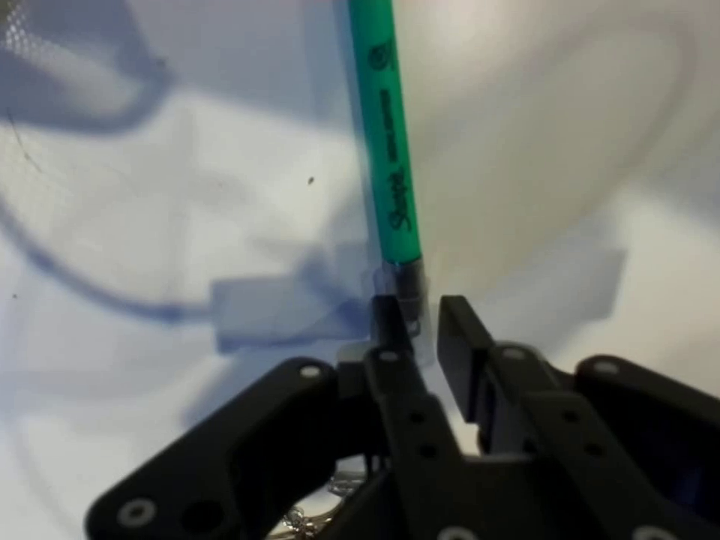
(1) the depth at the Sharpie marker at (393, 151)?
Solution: 14.6cm.
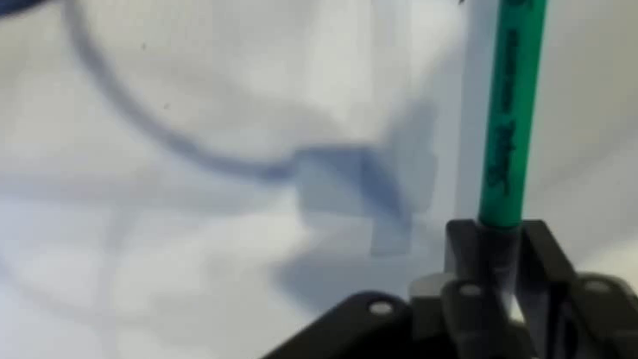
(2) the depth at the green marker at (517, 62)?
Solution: 13.1cm.
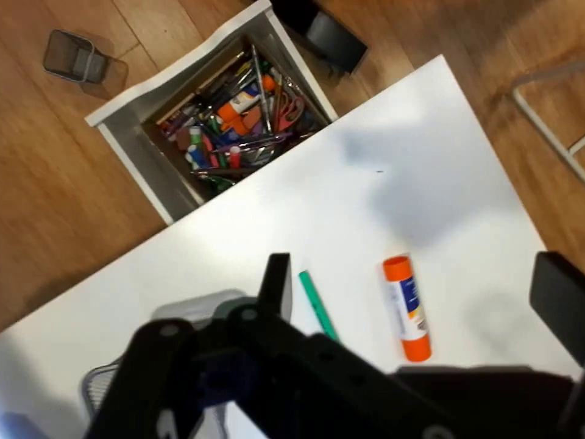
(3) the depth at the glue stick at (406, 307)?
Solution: 42.2cm.
